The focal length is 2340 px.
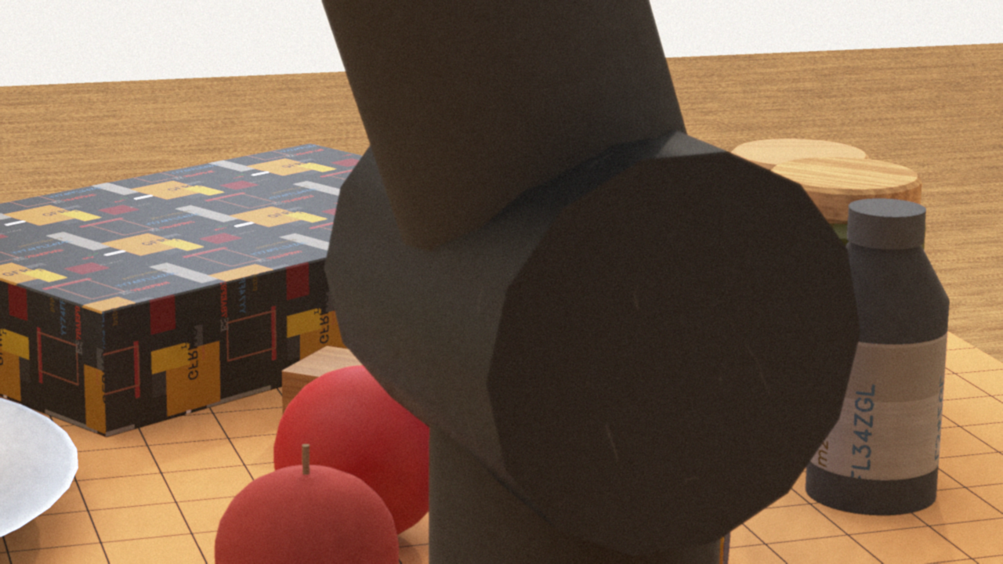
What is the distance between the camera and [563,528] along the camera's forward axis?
56.6cm

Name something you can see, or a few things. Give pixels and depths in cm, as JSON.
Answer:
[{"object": "box", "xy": [168, 287], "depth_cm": 102.0}]

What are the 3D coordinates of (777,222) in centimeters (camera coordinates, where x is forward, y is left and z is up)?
(56.9, -6.7, 1.5)

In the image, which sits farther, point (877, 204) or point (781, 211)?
point (877, 204)

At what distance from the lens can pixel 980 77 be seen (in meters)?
5.782

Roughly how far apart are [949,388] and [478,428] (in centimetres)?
55.8

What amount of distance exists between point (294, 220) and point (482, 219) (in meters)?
0.580

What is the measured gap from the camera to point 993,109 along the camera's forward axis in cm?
540.1

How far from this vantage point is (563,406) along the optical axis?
557 mm

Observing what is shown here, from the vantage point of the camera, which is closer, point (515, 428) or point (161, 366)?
point (515, 428)

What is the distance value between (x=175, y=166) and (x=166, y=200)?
140.94 inches

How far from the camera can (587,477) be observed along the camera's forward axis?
1.853 feet

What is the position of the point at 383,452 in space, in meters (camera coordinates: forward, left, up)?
(0.853, 0.043, -0.062)

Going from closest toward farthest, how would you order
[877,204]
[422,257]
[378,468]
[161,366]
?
[422,257]
[378,468]
[877,204]
[161,366]

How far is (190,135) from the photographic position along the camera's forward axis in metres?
5.009

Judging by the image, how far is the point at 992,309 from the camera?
379.7 centimetres

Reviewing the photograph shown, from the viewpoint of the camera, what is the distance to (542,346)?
0.551 metres

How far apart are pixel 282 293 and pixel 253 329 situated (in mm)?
22
